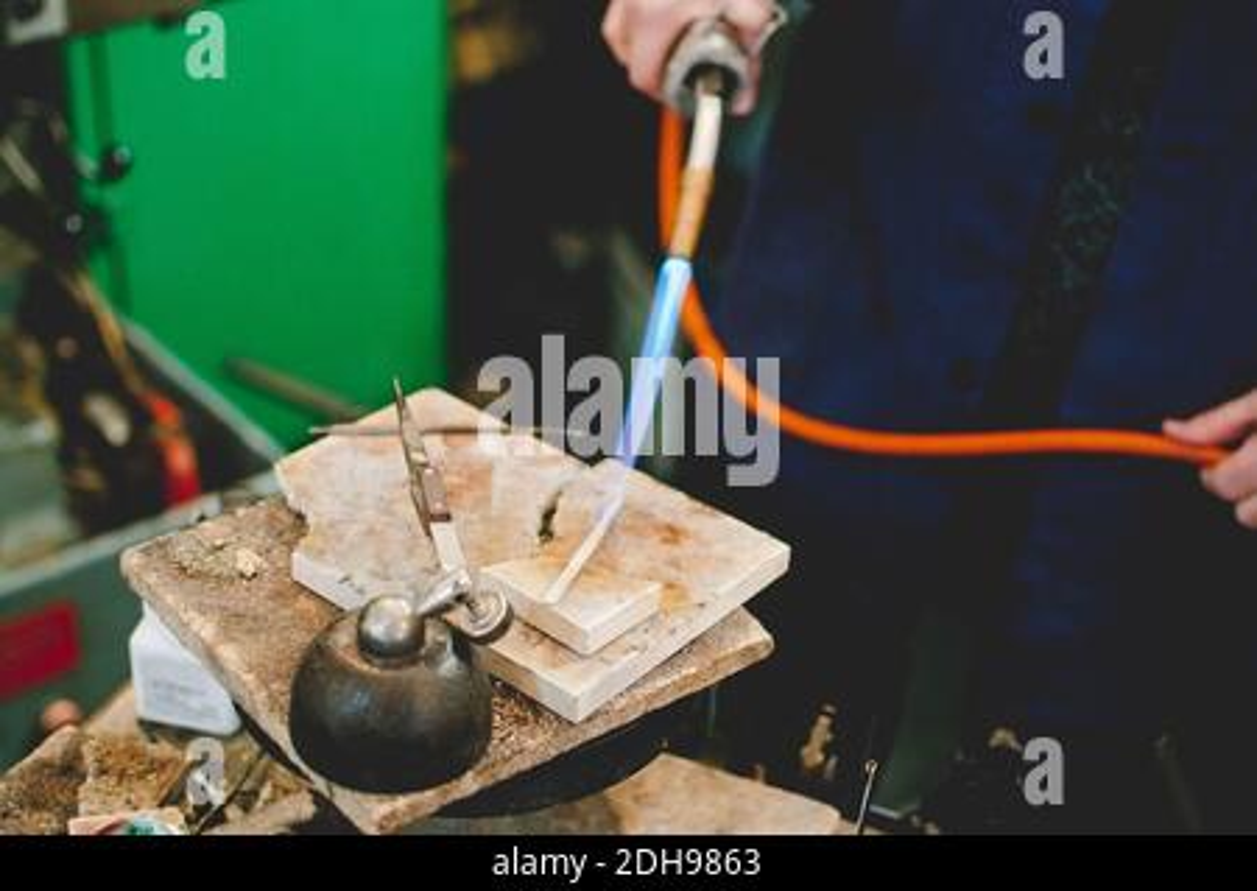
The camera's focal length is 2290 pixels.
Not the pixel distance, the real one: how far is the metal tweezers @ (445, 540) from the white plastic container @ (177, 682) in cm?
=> 18.2 cm
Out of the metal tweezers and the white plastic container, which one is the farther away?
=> the white plastic container
